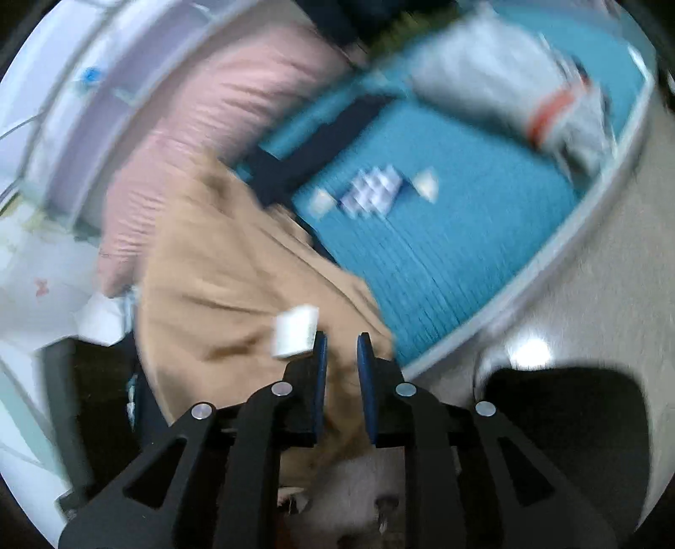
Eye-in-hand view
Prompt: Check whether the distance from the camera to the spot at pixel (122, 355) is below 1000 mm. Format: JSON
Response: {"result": true}

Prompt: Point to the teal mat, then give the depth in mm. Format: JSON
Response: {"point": [443, 254], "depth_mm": 231}

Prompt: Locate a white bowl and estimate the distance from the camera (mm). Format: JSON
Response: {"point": null, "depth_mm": null}

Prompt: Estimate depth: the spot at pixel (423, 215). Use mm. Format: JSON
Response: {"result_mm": 259}

